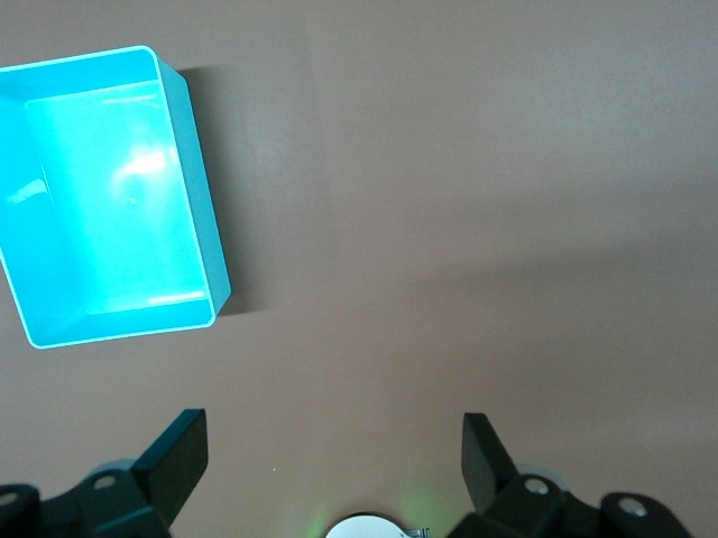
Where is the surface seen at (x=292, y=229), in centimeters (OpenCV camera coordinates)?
(-9.7, -6.2, 60.2)

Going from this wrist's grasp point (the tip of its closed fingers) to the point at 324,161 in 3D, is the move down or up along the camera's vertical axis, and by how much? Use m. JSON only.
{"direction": "up", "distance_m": 0.211}

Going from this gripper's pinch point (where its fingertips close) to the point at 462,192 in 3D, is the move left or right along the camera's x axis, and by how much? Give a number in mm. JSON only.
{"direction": "right", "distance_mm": 146}

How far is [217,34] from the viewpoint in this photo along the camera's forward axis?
54.3 centimetres

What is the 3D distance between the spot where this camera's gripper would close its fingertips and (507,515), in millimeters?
83

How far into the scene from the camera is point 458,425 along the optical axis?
0.674 meters

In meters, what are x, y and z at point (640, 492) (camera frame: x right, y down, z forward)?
(0.450, 0.355, 0.699)

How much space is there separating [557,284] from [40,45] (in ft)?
2.468

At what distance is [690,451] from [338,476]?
55.9 cm

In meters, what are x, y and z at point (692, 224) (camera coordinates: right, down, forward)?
(0.454, -0.068, 0.593)

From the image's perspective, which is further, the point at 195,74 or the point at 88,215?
the point at 88,215

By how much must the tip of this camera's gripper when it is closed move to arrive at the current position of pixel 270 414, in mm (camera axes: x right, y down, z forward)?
(-132, 156, 509)

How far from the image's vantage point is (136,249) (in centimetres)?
61.4

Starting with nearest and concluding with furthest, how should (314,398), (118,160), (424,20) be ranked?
1. (424,20)
2. (118,160)
3. (314,398)

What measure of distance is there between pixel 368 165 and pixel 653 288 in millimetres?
441

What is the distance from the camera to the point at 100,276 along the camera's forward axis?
624 mm

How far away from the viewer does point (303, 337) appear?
0.641 meters

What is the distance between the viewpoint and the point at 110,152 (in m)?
0.581

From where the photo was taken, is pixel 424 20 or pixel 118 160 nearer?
pixel 424 20

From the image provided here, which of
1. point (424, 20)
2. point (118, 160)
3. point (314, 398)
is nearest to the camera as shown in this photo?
point (424, 20)

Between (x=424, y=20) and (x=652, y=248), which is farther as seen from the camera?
(x=652, y=248)

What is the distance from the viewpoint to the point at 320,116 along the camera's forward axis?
1.854ft

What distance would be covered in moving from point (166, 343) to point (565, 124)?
0.638 metres

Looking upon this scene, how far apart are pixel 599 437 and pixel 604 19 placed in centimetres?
59.4

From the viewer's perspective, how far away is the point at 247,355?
2.132 feet

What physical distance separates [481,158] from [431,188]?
0.252 feet

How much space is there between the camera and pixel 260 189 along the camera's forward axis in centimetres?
58.9
